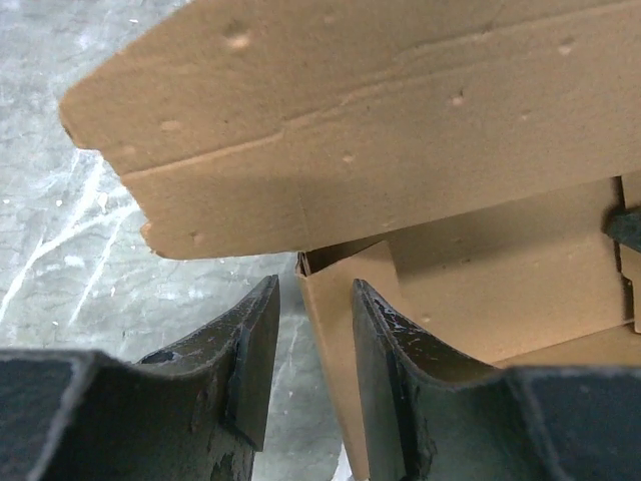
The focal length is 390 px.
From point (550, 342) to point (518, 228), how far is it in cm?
6.9

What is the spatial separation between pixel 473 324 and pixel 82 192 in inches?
8.19

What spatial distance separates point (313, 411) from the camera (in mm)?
203

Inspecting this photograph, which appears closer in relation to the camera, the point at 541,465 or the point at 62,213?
the point at 541,465

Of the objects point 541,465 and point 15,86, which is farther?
point 15,86

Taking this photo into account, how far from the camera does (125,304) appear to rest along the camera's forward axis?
191mm

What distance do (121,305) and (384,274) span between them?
128 mm

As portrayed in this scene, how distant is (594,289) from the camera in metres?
0.206

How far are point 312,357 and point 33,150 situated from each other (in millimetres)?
172

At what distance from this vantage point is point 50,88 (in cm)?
19.1

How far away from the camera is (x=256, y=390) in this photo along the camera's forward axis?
4.22 inches

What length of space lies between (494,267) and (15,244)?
23.4 cm

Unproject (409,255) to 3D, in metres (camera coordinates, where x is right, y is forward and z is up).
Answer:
(0.044, 0.192, -0.006)

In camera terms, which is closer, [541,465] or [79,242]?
[541,465]

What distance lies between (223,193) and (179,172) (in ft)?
0.042

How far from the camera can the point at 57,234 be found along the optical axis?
0.188 meters

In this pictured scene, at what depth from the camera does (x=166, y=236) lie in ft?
0.376

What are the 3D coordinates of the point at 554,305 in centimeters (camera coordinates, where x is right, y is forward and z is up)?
(12.4, 20.6, -3.3)

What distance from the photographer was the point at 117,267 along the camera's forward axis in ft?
0.629

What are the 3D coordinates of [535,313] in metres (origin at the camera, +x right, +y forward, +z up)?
(0.114, 0.205, -0.037)

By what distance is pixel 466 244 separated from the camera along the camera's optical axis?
0.634 ft
